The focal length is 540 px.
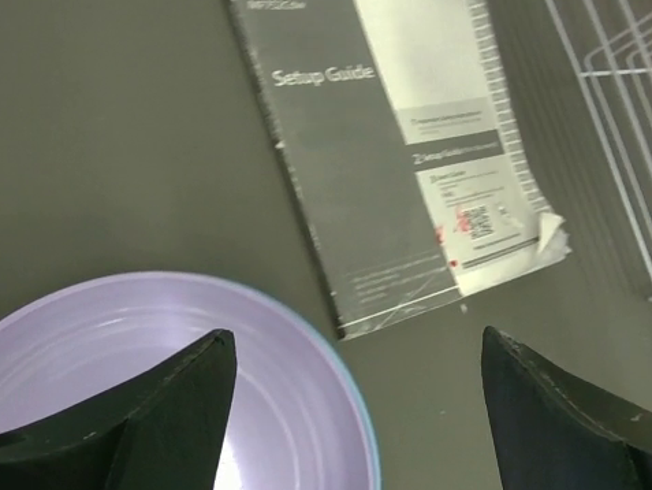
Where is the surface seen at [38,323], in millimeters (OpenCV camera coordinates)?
(-118, 32, 222)

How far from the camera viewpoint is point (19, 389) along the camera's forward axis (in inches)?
8.90

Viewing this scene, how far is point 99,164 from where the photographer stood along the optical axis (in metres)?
0.28

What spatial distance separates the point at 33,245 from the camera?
257 mm

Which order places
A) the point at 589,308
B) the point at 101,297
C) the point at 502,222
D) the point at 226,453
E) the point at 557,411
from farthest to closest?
the point at 589,308
the point at 502,222
the point at 226,453
the point at 101,297
the point at 557,411

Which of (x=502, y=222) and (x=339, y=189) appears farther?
(x=502, y=222)

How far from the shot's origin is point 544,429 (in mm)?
94

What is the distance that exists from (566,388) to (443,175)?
0.898 ft

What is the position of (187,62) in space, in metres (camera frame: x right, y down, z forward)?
(-0.078, -0.104, 0.313)

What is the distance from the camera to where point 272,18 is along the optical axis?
337mm

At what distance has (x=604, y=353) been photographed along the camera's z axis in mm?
389

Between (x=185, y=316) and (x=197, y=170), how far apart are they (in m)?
0.09

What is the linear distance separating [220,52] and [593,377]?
33.9cm

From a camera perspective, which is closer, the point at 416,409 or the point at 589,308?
the point at 416,409

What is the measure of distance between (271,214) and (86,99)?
11.2 cm

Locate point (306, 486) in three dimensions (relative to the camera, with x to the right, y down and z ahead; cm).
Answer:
(-1.0, 12.1, 26.2)

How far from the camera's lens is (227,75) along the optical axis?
321 mm

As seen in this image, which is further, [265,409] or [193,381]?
[265,409]

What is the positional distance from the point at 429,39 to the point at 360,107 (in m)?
0.08

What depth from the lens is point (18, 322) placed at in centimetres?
21.5

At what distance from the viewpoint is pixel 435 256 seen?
33.8cm

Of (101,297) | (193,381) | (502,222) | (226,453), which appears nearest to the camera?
(193,381)

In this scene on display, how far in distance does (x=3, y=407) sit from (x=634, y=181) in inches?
18.79
